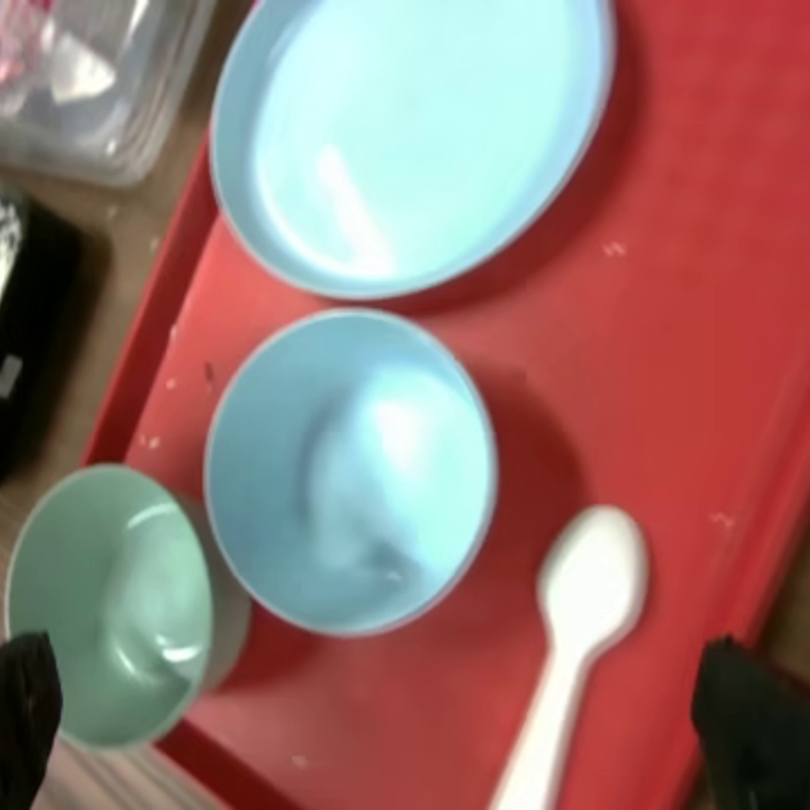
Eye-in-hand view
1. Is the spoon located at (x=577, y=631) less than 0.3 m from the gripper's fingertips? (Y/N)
Y.
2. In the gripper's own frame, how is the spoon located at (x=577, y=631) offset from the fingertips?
Right by 0.072 m, down by 0.113 m, forward by 0.134 m.
